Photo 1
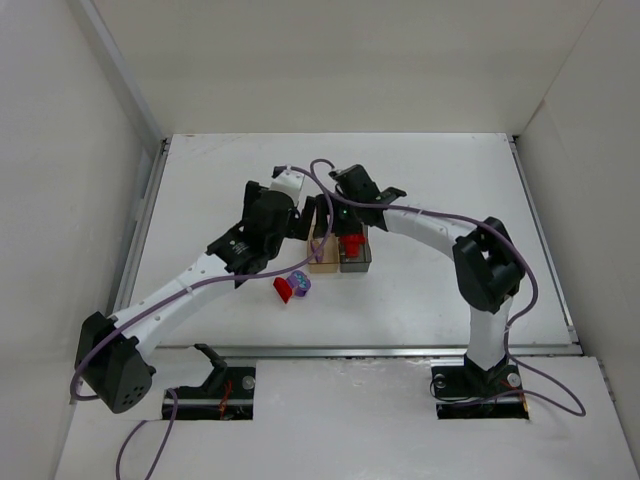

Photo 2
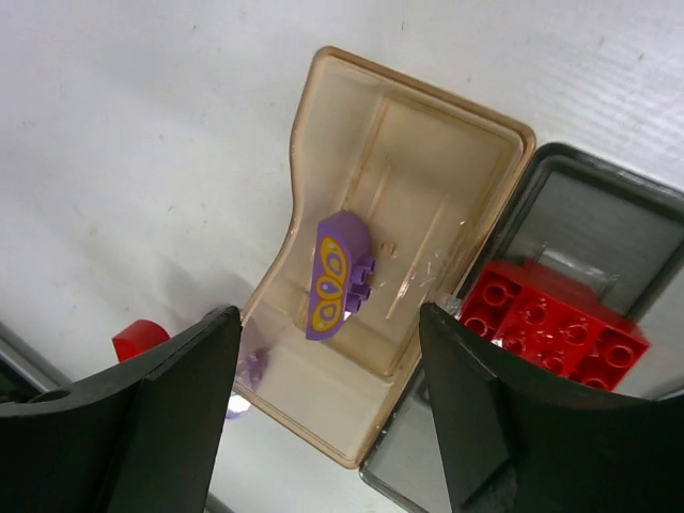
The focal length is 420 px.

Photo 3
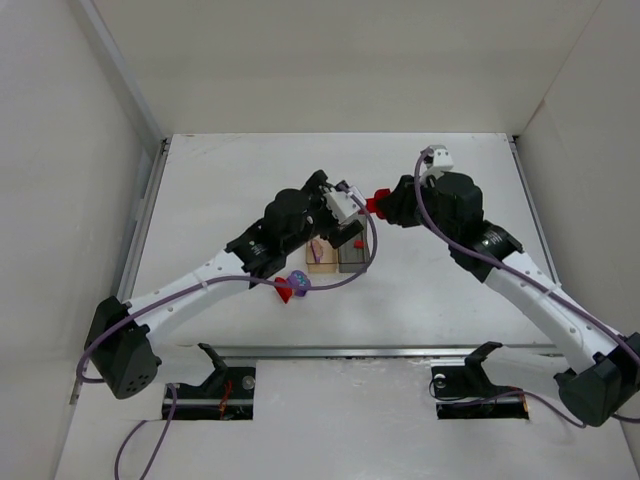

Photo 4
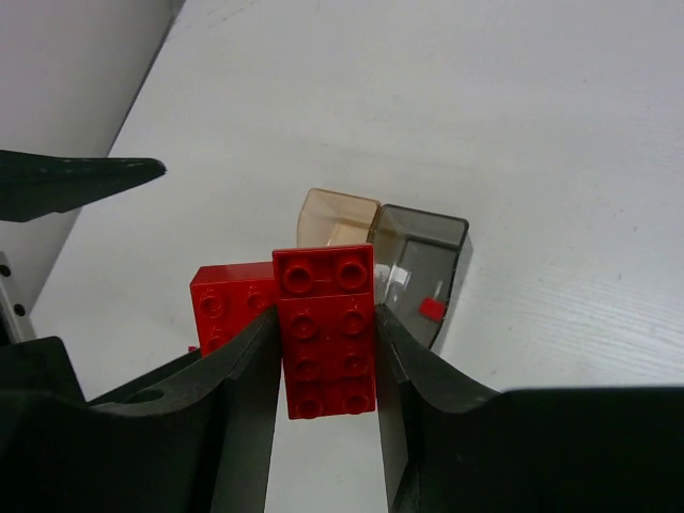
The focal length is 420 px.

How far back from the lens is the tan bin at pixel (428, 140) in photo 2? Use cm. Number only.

19.8

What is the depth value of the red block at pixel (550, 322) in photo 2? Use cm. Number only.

15.8

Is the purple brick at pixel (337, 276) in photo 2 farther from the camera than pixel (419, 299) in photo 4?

Nope

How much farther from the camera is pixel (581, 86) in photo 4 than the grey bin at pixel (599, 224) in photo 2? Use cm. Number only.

22.6

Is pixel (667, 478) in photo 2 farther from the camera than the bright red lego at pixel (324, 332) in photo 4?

Nope

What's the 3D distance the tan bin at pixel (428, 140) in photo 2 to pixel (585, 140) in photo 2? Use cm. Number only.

6.5

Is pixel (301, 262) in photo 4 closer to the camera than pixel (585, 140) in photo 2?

Yep

